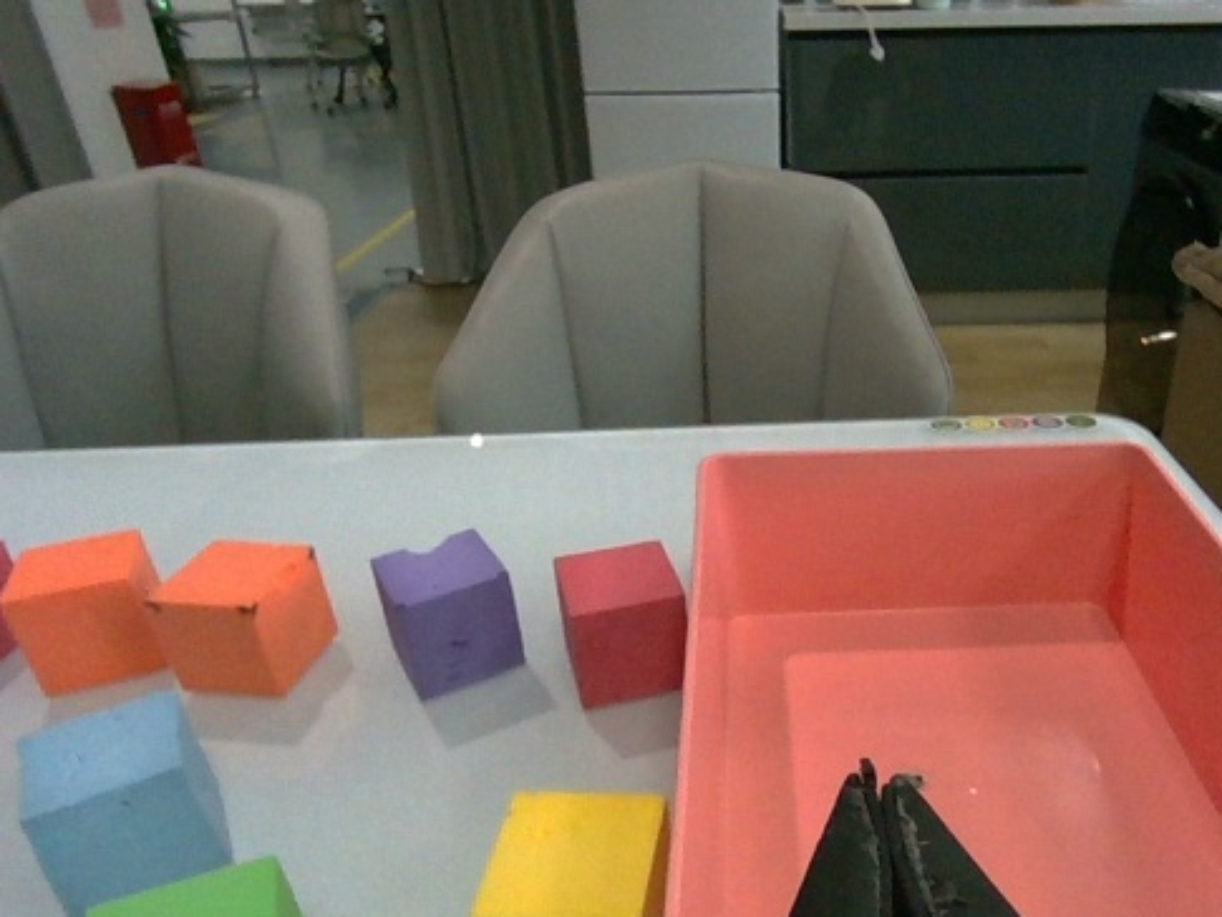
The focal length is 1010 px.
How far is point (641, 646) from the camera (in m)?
0.518
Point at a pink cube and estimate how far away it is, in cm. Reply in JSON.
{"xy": [623, 610], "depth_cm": 50.4}
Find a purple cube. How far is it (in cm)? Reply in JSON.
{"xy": [444, 598], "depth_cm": 51.6}
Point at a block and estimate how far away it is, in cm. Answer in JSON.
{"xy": [568, 910], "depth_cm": 34.3}
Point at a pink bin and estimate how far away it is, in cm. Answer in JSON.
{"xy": [1016, 623], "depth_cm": 58.5}
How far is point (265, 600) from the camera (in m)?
0.519
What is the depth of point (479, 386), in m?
0.931
